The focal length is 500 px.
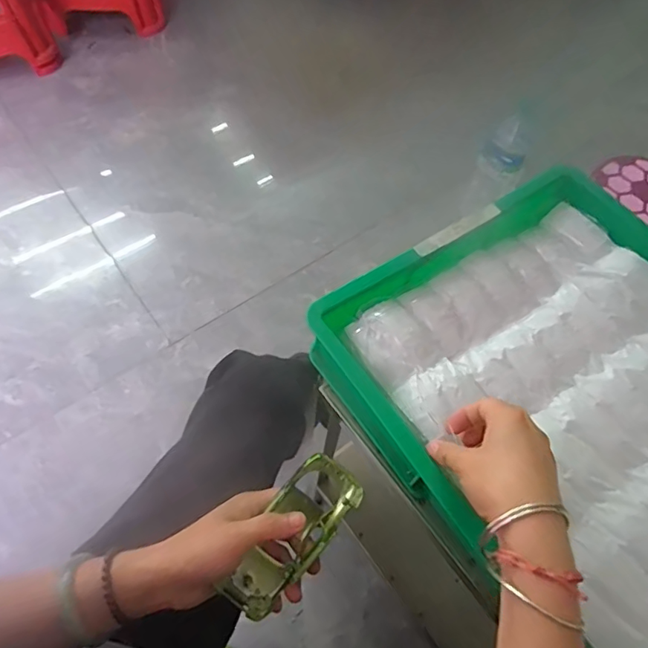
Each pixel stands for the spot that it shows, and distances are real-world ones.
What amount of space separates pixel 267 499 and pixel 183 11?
174.7cm

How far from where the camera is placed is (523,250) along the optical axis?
53.5cm

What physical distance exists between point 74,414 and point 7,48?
108.8 centimetres

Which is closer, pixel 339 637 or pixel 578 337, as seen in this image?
pixel 578 337

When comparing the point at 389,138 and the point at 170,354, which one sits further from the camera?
the point at 389,138

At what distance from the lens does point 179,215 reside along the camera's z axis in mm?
1220

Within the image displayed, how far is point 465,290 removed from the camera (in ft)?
1.64

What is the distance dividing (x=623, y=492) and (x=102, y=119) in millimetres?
1465

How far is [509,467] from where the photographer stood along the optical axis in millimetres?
316

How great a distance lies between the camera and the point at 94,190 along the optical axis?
125.5 cm

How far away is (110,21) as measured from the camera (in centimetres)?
153.7

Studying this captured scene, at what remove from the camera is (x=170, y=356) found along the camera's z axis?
1.05m

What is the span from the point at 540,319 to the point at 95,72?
1.61 metres

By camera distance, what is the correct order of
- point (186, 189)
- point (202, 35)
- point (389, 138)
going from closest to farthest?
point (186, 189) → point (389, 138) → point (202, 35)

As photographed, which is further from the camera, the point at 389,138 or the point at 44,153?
the point at 389,138

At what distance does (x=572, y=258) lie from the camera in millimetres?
533

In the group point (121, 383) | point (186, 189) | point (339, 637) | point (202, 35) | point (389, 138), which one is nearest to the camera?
point (339, 637)

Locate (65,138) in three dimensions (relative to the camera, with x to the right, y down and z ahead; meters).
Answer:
(-0.687, -0.492, 1.335)

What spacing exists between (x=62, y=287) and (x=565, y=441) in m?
1.07

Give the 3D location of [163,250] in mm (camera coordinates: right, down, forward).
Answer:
(-378, -172, 1182)

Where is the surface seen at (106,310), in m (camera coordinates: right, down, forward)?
(-0.477, -0.030, 1.105)

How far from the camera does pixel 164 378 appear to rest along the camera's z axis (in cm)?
103.3

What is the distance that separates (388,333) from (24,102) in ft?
4.66
